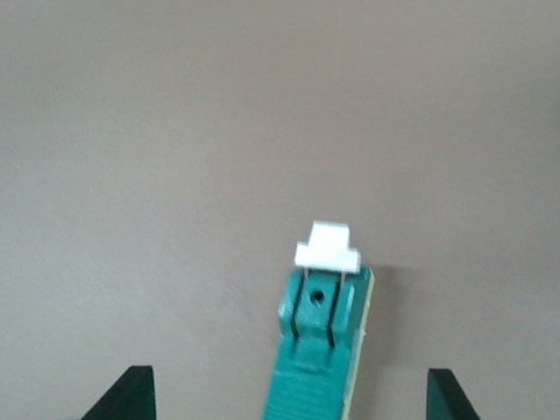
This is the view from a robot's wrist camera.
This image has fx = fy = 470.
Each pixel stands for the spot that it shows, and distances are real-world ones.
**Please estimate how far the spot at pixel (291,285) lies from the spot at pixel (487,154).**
6.6 inches

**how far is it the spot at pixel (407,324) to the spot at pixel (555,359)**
3.4 inches

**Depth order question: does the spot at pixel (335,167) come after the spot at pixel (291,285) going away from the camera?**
yes

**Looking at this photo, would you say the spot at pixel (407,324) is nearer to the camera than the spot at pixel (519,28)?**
yes

